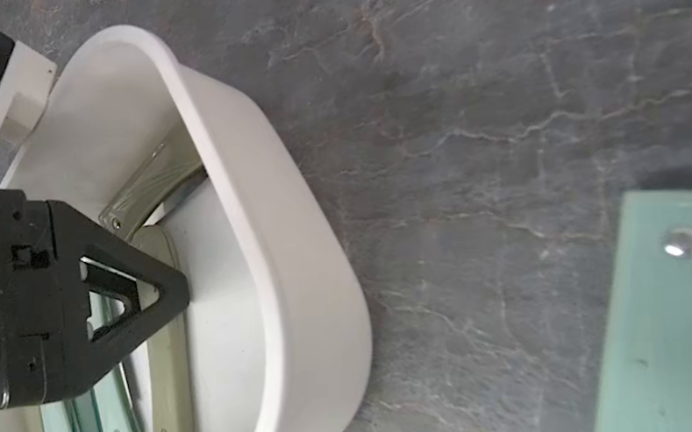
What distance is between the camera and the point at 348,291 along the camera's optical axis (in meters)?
0.196

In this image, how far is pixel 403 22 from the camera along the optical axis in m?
0.213

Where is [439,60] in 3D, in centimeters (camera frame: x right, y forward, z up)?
(2.5, 20.5, 4.5)

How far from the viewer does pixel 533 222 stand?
0.615ft

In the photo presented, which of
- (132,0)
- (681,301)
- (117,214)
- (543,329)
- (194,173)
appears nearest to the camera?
(681,301)

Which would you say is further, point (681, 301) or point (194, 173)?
point (194, 173)

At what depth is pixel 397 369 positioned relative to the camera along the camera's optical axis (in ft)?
0.672

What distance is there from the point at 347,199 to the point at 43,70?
132 millimetres

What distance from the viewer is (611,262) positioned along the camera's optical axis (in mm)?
177

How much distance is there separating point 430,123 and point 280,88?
64mm

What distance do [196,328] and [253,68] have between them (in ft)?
0.351

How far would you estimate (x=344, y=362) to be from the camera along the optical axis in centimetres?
18.2

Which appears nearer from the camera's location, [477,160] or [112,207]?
[477,160]

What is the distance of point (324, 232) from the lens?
206mm

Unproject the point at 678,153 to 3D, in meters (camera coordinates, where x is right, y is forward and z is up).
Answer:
(0.072, 0.172, 0.013)

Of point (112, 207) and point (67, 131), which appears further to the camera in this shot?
point (112, 207)

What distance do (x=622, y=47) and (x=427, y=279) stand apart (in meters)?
0.074

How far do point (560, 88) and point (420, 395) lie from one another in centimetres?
9.1

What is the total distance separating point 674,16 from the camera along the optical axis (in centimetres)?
17.4

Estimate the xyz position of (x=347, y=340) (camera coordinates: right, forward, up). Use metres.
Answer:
(-0.001, 0.185, -0.034)

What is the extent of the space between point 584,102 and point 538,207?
27 mm

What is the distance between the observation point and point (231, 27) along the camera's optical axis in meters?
0.257

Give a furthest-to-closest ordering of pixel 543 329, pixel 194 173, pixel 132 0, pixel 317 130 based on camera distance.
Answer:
1. pixel 132 0
2. pixel 194 173
3. pixel 317 130
4. pixel 543 329
